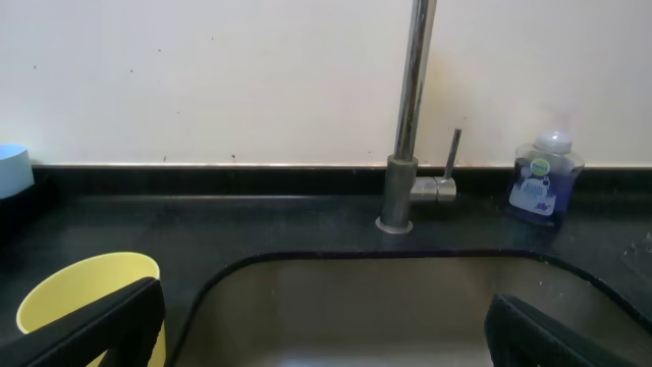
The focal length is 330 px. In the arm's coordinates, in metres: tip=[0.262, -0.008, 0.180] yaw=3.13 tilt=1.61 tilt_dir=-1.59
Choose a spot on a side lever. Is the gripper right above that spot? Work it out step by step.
Side lever: pixel (433, 189)
Where the gripper would land: below the image
Gap right in the image ≈ 0.131 m
Gap up in the image ≈ 0.304 m
Image right, in the arm's axes = (cos(yaw), sin(yaw)) = (cos(3.13), sin(3.13)) = (-1.000, 0.012)
Image up, in the arm's axes = (-sin(yaw), cos(yaw)) = (-0.012, -1.000)
Move = gap right × image right + gap up × image up = 0.131 × (-1.000, 0.012) + 0.304 × (-0.012, -1.000) = (-0.135, -0.302) m
Target = tip + move = (0.262, -0.008) + (-0.135, -0.302) = (0.127, -0.310) m
Distance to move = √((-0.135)² + (-0.302)²) = 0.331 m
Lined up (within 0.02 m)? 0.331 ≥ 0.02, so no
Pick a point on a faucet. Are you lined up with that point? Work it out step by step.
Faucet: pixel (409, 189)
Where the gripper would land: below the image
Gap right in the image ≈ 0.097 m
Gap up in the image ≈ 0.289 m
Image right, in the arm's axes = (cos(yaw), sin(yaw)) = (cos(3.13), sin(3.13)) = (-1.000, 0.012)
Image up, in the arm's axes = (-sin(yaw), cos(yaw)) = (-0.012, -1.000)
Move = gap right × image right + gap up × image up = 0.097 × (-1.000, 0.012) + 0.289 × (-0.012, -1.000) = (-0.100, -0.288) m
Target = tip + move = (0.262, -0.008) + (-0.100, -0.288) = (0.162, -0.296) m
Distance to move = √((-0.100)² + (-0.288)²) = 0.305 m
Lined up (within 0.02 m)? 0.305 ≥ 0.02, so no
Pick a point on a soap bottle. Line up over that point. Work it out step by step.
Soap bottle: pixel (548, 166)
Where the gripper would land: below the image
Gap right in the image ≈ 0.282 m
Gap up in the image ≈ 0.323 m
Image right, in the arm's axes = (cos(yaw), sin(yaw)) = (cos(3.13), sin(3.13)) = (-1.000, 0.012)
Image up, in the arm's axes = (-sin(yaw), cos(yaw)) = (-0.012, -1.000)
Move = gap right × image right + gap up × image up = 0.282 × (-1.000, 0.012) + 0.323 × (-0.012, -1.000) = (-0.286, -0.320) m
Target = tip + move = (0.262, -0.008) + (-0.286, -0.320) = (-0.024, -0.328) m
Distance to move = √((-0.286)² + (-0.320)²) = 0.429 m
Already lined up (within 0.02 m)? 0.429 ≥ 0.02, so no
